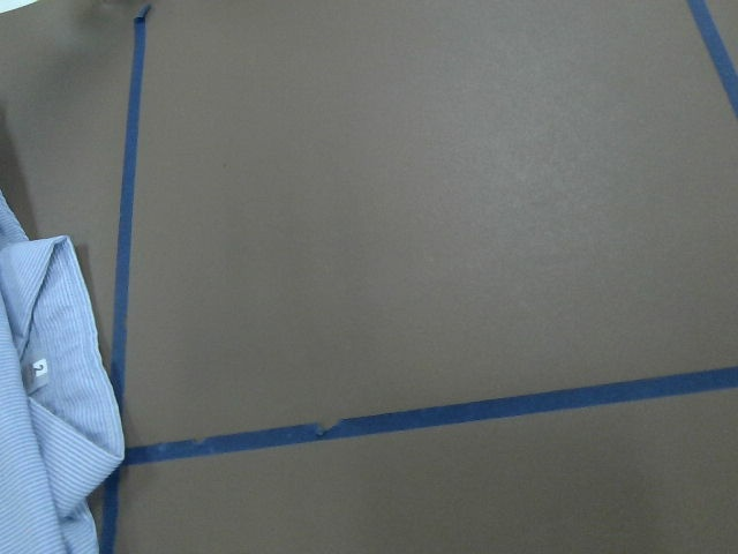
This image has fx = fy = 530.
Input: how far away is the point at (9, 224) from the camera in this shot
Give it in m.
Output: 0.39m.
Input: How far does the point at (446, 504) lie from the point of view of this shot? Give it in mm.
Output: 267mm.
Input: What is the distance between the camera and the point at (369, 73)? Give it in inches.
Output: 15in.
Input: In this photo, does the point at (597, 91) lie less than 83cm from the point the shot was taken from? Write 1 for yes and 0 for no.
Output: 1
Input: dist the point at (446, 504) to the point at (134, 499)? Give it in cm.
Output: 17cm.
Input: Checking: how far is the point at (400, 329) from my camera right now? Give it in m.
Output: 0.31m.
